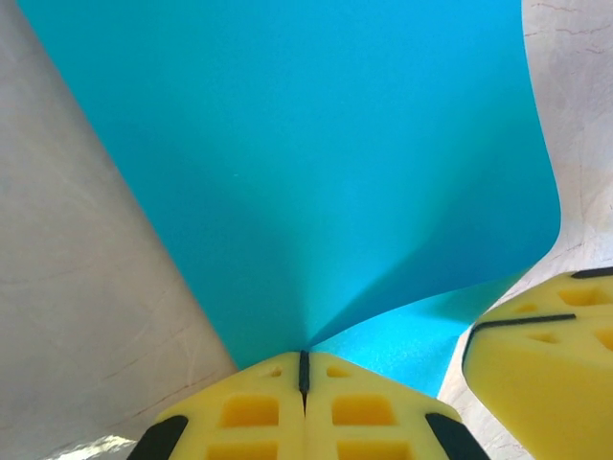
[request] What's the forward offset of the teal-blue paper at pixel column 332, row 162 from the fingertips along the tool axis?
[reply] Approx. 8 mm.
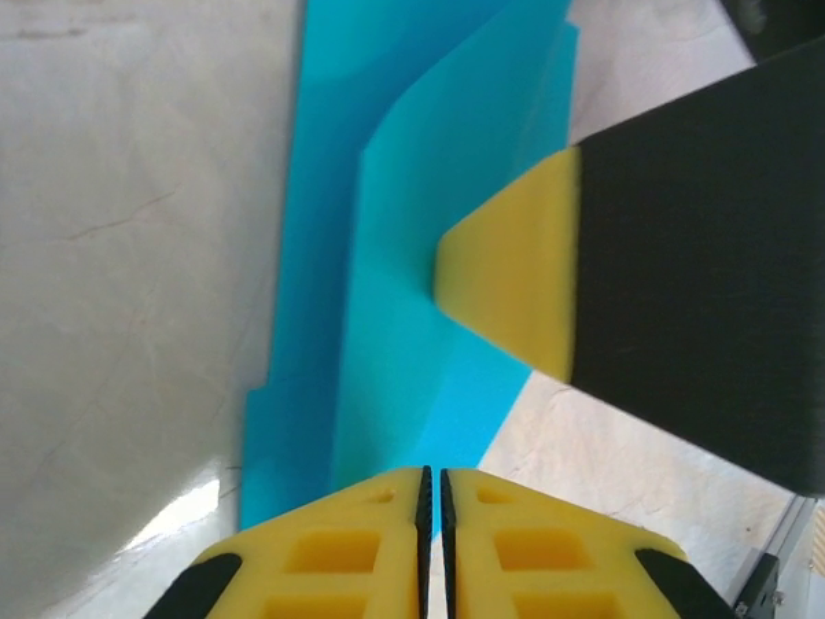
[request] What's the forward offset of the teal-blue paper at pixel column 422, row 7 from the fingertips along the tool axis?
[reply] Approx. 69 mm.
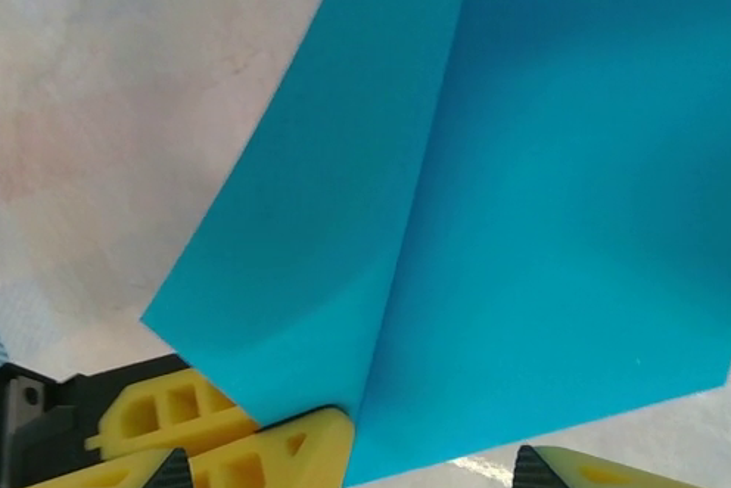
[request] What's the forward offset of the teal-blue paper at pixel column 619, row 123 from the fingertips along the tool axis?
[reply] Approx. 33 mm.
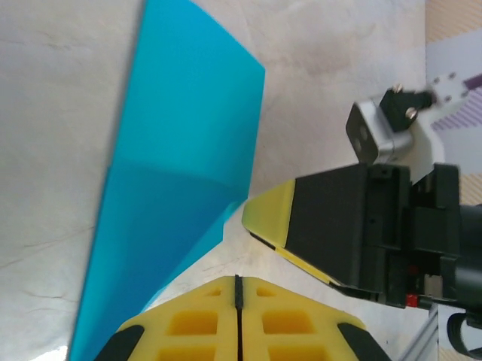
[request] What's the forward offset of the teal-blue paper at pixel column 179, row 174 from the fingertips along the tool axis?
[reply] Approx. 85 mm.
